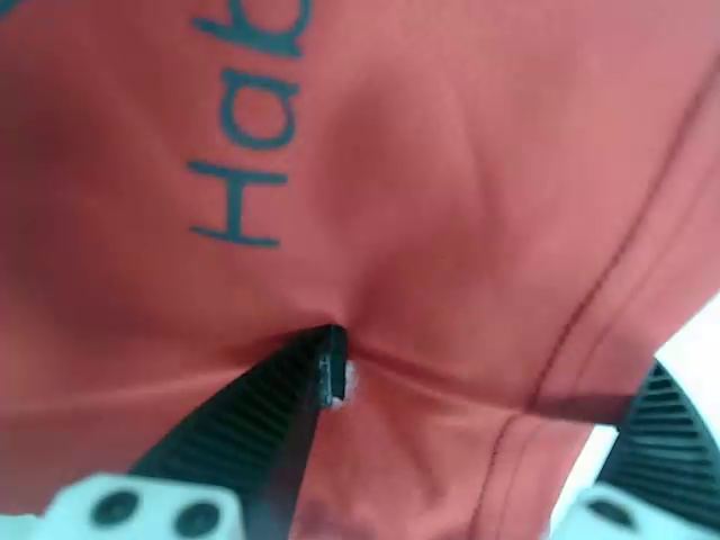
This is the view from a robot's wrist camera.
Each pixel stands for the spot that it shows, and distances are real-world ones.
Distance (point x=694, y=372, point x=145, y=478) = 12.1 cm
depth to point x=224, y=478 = 8.2 cm
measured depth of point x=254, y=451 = 8.9 cm
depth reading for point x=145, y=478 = 7.9 cm
